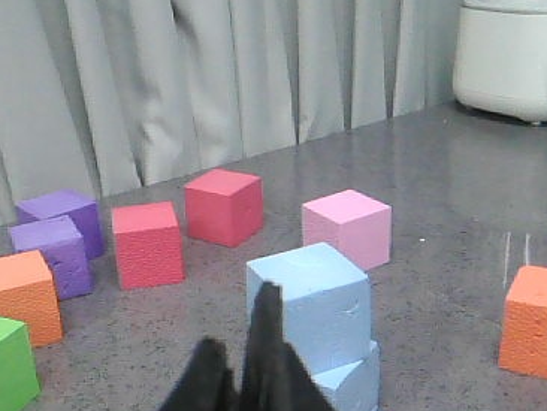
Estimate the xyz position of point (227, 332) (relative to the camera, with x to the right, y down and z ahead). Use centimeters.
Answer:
(-3.9, 10.7, 61.5)

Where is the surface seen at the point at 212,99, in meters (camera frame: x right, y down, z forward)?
(-0.080, -0.140, 0.968)

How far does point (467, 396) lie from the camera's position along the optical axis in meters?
0.526

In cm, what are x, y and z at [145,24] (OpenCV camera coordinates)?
(-15.2, -21.5, 87.8)

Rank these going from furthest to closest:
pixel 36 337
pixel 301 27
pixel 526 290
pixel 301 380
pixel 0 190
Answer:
pixel 301 27
pixel 0 190
pixel 36 337
pixel 526 290
pixel 301 380

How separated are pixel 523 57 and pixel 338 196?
0.491 meters

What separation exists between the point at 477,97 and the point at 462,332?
623 millimetres

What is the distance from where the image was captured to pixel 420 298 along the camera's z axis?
2.157ft

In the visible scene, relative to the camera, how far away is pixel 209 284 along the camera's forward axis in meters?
0.694

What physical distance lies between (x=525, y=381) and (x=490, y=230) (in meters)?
0.264

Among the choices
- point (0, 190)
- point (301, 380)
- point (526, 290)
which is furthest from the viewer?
point (0, 190)

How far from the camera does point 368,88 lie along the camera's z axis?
1.134 metres

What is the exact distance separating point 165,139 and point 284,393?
865 mm

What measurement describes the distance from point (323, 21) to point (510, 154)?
12.29 inches

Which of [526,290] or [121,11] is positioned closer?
[526,290]

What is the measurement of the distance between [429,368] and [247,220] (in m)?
0.289

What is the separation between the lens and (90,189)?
0.899 m

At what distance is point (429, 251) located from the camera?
29.18 inches

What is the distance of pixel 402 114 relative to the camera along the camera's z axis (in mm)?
1201

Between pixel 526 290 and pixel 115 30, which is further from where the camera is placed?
pixel 115 30

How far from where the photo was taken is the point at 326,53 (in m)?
1.055

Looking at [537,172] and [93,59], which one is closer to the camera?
[93,59]

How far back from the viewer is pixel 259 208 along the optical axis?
801 mm
